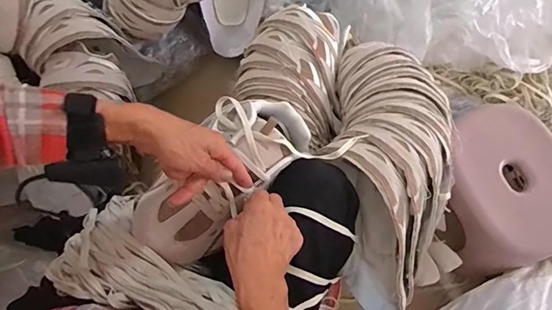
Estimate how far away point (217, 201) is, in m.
0.454
